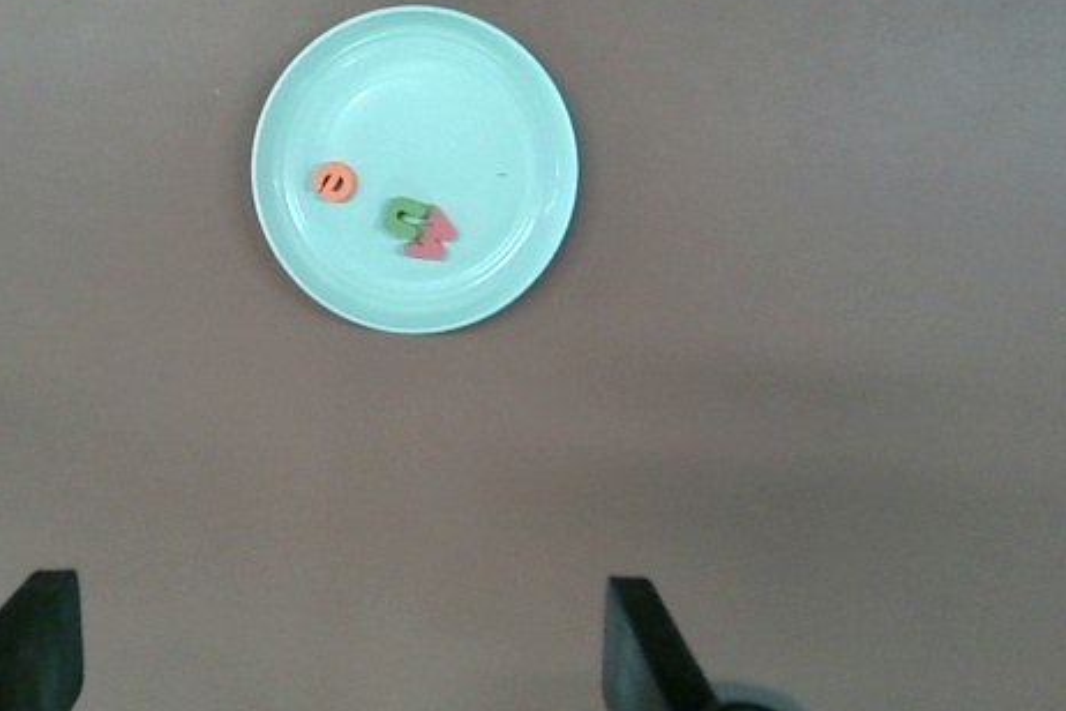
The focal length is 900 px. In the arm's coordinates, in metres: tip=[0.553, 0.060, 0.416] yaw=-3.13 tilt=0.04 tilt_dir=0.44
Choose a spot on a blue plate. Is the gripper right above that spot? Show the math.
Blue plate: pixel (421, 95)
Spot straight below the gripper: (410, 279)
Gap right in the image: about 0.008 m
Gap up in the image: about 0.116 m
Image right, in the arm's axes = (cos(yaw), sin(yaw)) = (cos(-3.13), sin(-3.13)) = (-1.000, -0.012)
Image up, in the arm's axes = (-sin(yaw), cos(yaw)) = (0.012, -1.000)
Move = gap right * image right + gap up * image up = 0.008 * (-1.000, -0.012) + 0.116 * (0.012, -1.000) = (-0.007, -0.116) m
Goal = tip + move = (0.553, 0.060) + (-0.007, -0.116) = (0.546, -0.056) m
Length of the move = sqrt((-0.007)^2 + (-0.116)^2) = 0.116 m
Lined up (within 0.02 m)? 0.116 >= 0.02, so no
